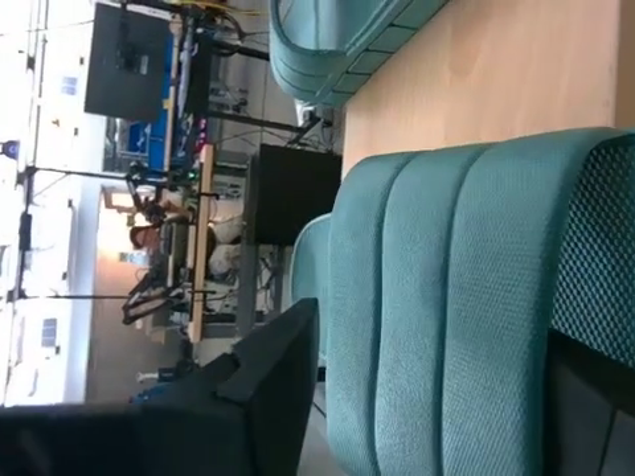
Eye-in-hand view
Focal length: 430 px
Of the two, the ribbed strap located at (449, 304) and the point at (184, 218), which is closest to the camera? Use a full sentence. Of the point at (184, 218) and the ribbed strap located at (449, 304), the one nearer the lens is the ribbed strap located at (449, 304).
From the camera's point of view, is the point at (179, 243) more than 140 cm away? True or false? true
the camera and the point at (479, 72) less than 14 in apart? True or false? true
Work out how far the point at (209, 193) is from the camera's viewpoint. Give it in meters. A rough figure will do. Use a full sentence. Relative to the camera, the point at (209, 193) sits at a depth of 2.84 m.
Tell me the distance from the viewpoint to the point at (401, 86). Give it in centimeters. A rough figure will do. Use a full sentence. The distance from the camera to the point at (401, 86) is 24 cm.
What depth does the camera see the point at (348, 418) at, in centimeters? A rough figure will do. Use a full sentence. Along the camera's viewing axis, the point at (348, 418) is 12 cm out.
